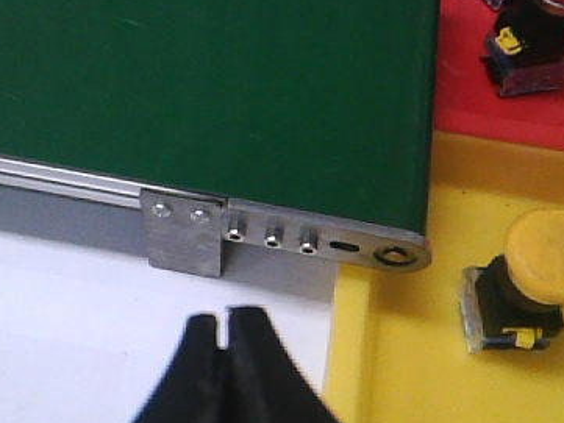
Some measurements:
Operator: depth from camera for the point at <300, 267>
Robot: ~14.3 inches
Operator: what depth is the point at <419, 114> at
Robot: ~12.7 inches
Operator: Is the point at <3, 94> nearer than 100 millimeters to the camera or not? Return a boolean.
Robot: false
